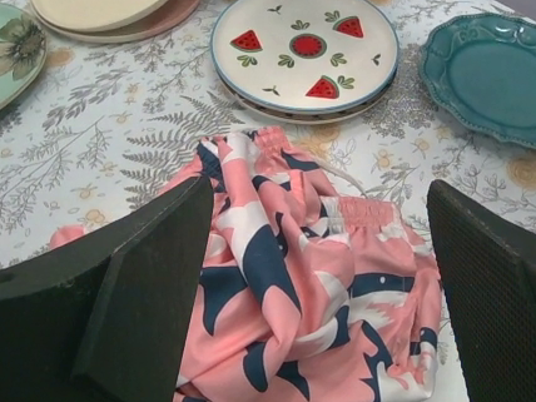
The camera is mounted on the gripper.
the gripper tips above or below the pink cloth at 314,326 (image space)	Above.
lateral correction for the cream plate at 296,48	Left.
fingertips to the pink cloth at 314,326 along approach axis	1.6 centimetres.
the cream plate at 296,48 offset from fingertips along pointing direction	34.0 centimetres.
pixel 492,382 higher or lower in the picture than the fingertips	Lower.
